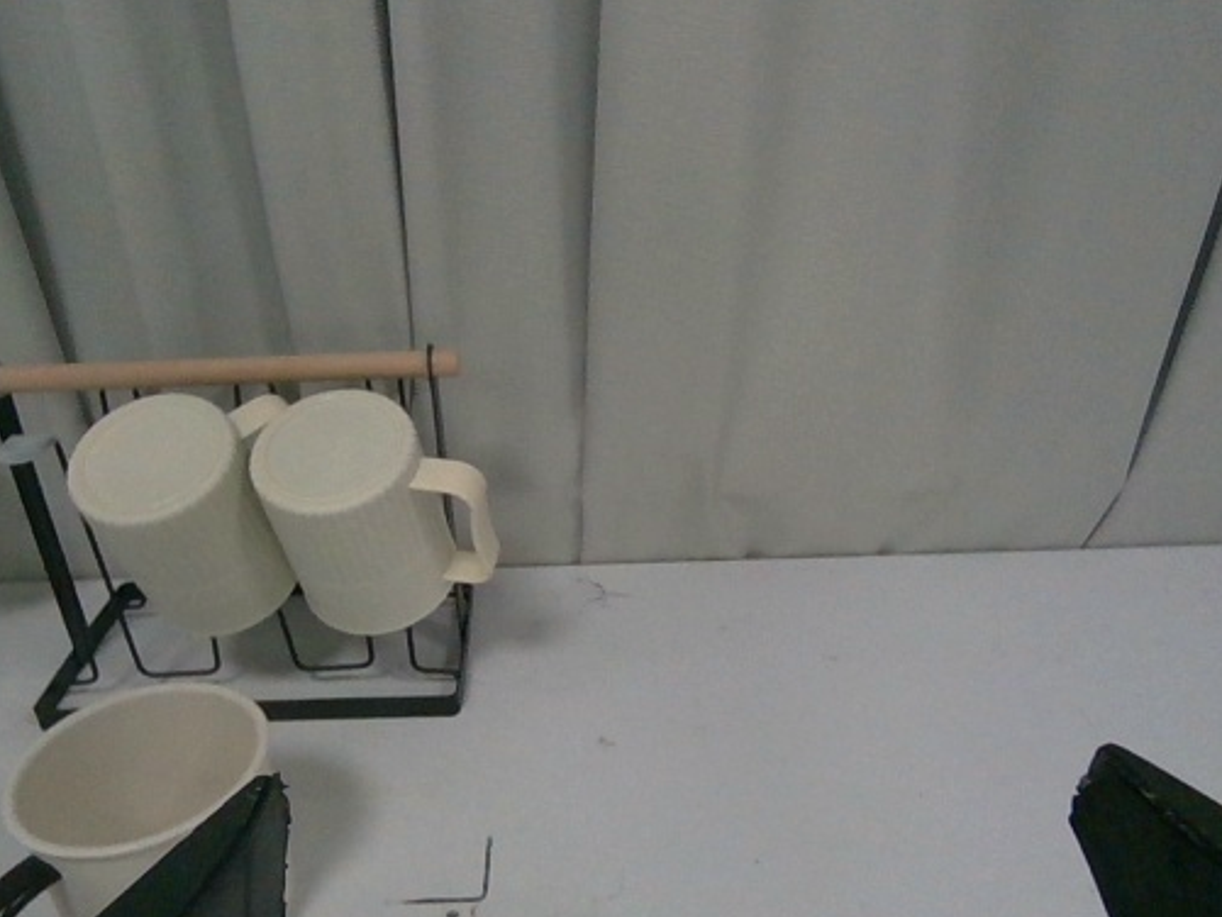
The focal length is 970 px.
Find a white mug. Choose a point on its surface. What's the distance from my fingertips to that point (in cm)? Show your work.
Where the fingertips would meet: at (641, 781), depth ≈ 10.0 cm
White mug: at (350, 488), depth ≈ 41.4 cm
Ahead = object depth - fingertip depth = 41.4 - 10.0 = 31.4 cm
Right of the fingertips ≈ -10.0 cm
Down from the fingertips ≈ -5.4 cm
Distance = √(ahead² + right² + down²) = √(31.4² + (-10.0)² + (-5.4)²) = 33.4 cm
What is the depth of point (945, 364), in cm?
55.4
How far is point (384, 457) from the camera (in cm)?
42.2
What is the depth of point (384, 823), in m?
0.45
